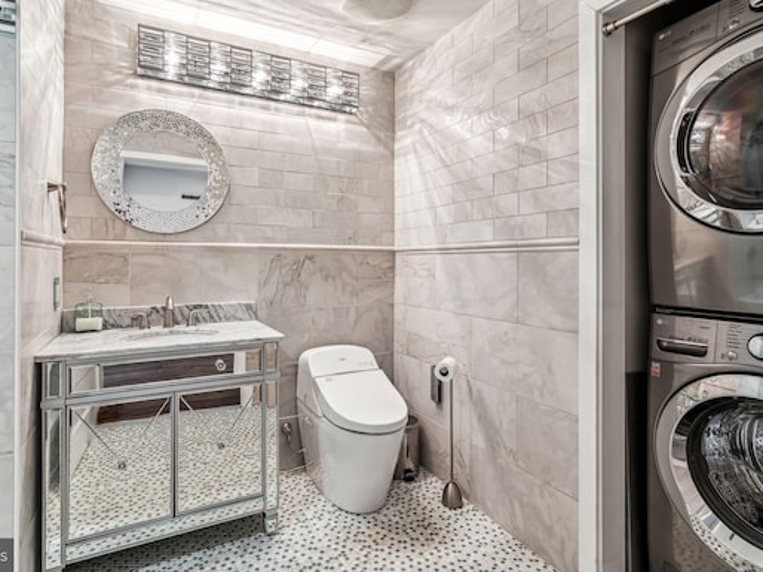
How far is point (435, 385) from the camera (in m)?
2.551
